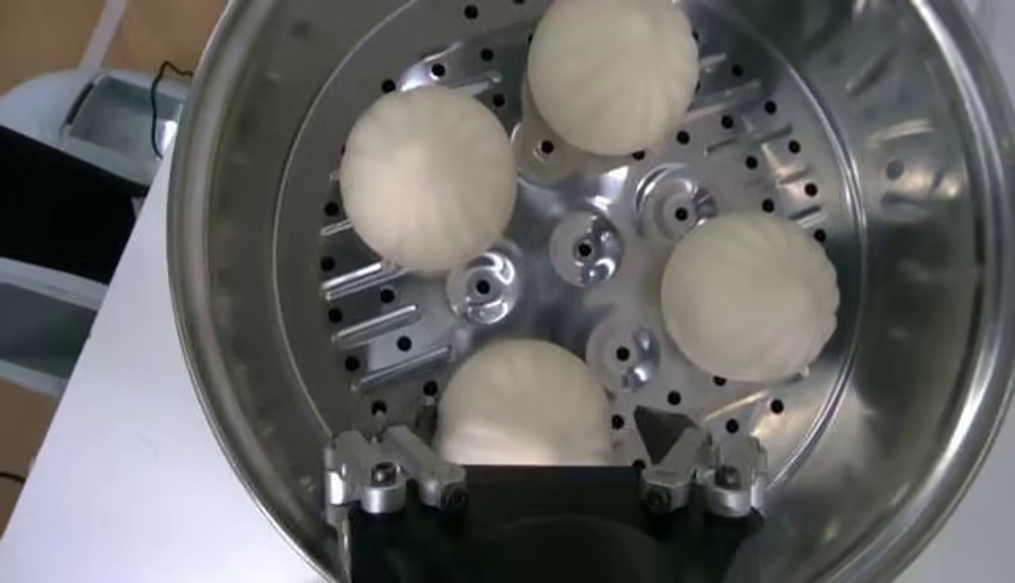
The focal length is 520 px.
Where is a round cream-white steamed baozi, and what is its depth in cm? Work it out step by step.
Location: (749, 298)
Edge pixels: (750, 214), (750, 381)
Apparent size = 381 - 214 = 167 px
Physical size ≈ 7.1 cm
Depth = focal length * physical size / apparent size = 520 * 7.1 / 167 = 22.1 cm
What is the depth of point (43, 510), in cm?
35.2
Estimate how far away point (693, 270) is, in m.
0.220
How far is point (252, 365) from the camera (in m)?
0.186
